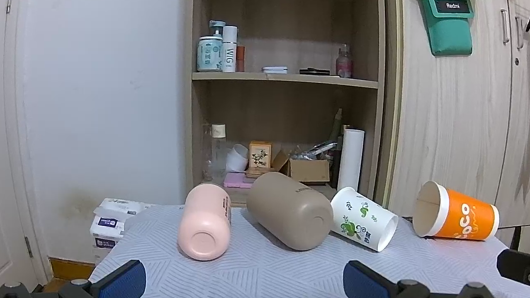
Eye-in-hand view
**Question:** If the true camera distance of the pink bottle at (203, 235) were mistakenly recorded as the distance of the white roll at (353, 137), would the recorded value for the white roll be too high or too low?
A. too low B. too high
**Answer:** A. too low

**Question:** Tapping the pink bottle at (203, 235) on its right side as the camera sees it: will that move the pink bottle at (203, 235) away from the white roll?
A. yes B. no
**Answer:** A. yes

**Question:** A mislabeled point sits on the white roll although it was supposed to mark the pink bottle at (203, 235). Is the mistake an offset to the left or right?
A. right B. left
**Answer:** A. right

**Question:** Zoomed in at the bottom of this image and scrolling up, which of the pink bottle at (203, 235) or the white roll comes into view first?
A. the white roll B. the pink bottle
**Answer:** B. the pink bottle

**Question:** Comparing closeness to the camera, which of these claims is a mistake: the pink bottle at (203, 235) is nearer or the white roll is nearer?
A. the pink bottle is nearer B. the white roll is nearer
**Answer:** B. the white roll is nearer

